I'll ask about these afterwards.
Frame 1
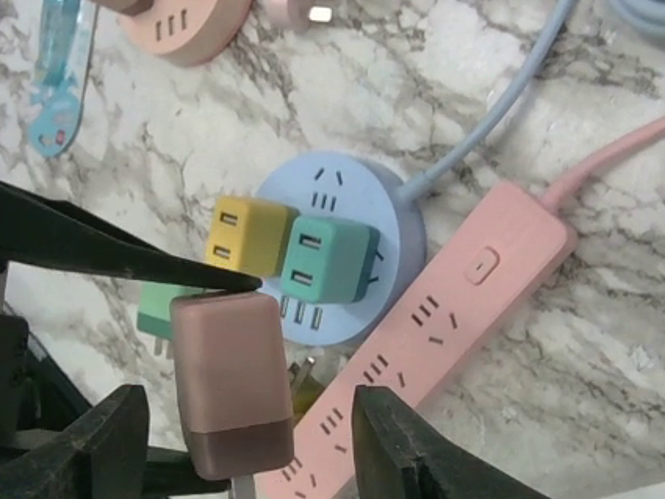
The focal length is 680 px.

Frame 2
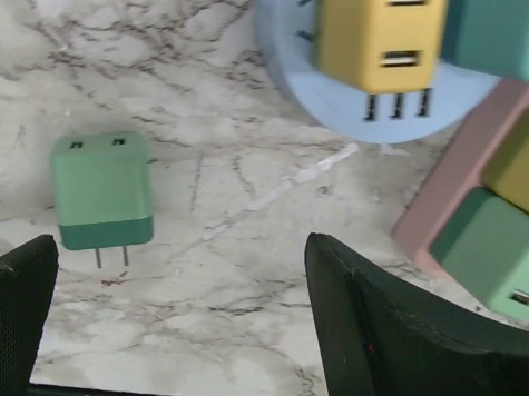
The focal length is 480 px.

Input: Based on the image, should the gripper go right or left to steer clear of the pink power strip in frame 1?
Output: Left
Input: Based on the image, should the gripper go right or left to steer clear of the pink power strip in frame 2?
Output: Left
